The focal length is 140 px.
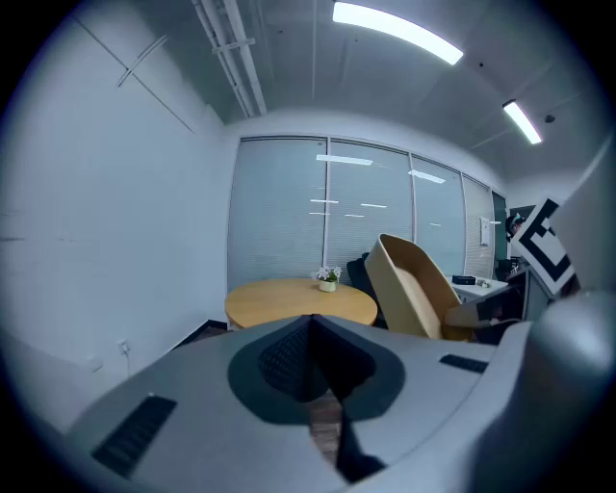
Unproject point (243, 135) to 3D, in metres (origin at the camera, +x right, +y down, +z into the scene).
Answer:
(-0.586, -1.020, 1.054)

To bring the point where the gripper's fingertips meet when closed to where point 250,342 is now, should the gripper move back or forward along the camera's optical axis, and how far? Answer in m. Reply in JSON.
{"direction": "back", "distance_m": 0.044}

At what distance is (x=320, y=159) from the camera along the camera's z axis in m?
1.163

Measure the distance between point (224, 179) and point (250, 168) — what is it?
244 millimetres

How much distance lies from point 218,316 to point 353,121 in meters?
2.297

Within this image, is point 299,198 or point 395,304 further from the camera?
point 299,198

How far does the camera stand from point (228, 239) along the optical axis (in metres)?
1.181

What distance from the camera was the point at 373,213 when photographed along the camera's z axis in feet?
3.991

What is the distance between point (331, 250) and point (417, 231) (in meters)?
0.865

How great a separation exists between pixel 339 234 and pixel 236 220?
0.901 metres

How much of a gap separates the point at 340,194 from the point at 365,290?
32.09 inches

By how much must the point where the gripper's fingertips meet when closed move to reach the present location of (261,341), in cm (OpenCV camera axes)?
(-3.3, -0.4, -4.3)

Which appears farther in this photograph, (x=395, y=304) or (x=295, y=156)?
(x=295, y=156)

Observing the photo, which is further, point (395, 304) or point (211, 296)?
point (211, 296)

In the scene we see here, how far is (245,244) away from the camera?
1196 millimetres

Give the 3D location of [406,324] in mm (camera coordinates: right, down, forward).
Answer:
(100, 78, 122)

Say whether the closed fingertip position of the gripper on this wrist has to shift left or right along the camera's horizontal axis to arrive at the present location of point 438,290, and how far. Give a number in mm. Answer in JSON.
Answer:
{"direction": "right", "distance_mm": 186}

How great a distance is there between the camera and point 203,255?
110.3 cm

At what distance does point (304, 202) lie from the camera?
3.930 ft

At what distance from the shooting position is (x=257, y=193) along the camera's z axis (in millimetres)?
1160

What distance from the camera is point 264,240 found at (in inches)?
47.40

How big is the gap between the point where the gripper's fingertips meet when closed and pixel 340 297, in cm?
76.9

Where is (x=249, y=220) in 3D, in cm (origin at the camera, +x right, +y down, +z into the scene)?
(-50.5, -23.9, 117.9)

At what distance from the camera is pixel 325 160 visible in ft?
3.824

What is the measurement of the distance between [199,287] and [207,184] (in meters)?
0.894
